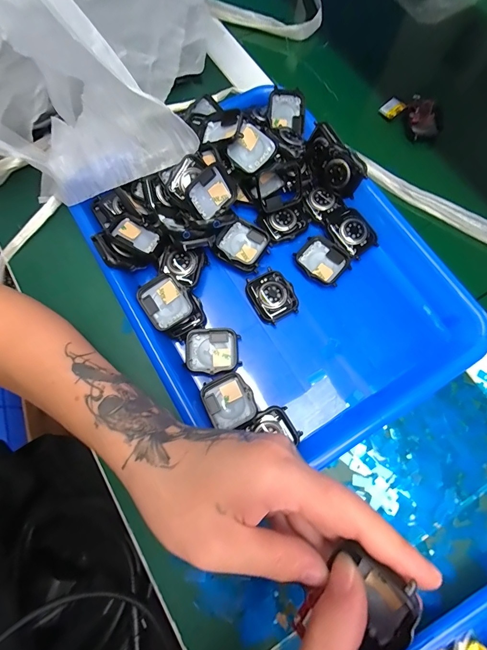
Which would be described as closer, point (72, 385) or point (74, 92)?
point (72, 385)

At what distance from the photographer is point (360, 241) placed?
29.8 centimetres

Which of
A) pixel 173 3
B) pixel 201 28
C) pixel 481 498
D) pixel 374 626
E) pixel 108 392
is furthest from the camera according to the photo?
pixel 201 28

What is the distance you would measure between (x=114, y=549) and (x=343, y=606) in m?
0.250

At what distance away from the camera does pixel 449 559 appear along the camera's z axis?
24.3cm

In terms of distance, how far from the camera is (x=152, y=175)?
0.283 metres

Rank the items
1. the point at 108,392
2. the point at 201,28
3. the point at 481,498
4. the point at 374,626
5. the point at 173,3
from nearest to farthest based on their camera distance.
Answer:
the point at 374,626 < the point at 108,392 < the point at 481,498 < the point at 173,3 < the point at 201,28

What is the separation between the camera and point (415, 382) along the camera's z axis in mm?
256

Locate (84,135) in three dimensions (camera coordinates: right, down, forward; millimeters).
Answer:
(-141, -168, 288)

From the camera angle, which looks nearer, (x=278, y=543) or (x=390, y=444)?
(x=278, y=543)

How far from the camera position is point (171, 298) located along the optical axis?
0.282 metres

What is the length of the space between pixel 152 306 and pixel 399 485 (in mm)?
247

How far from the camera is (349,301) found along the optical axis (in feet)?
0.972

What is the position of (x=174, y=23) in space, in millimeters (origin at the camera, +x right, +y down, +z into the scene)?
(-63, -275, 297)

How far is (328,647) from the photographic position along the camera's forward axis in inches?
5.16

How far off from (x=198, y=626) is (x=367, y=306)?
11.01 inches

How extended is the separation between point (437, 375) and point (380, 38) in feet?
5.079

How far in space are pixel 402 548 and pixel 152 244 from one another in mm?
275

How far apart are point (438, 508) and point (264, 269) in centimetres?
23.9

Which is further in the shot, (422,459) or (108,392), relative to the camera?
(422,459)

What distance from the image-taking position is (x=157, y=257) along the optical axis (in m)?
0.290

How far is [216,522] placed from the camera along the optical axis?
0.479 ft

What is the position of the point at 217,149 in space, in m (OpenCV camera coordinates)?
(-0.023, -0.157, 0.292)
